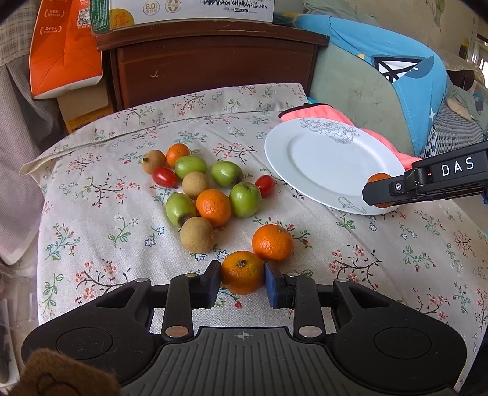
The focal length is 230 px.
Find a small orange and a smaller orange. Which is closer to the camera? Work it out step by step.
Small orange: at (242, 272), depth ≈ 13.8 cm
Smaller orange: at (177, 154), depth ≈ 24.7 cm
Compare the depths: 13.8 < 24.7
Closer: small orange
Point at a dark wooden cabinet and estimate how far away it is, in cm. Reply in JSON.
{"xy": [213, 67], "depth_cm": 37.2}
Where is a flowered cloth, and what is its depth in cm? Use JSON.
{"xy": [91, 219], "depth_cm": 19.9}
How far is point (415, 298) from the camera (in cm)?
16.1
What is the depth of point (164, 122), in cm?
35.4
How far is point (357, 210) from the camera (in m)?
0.216
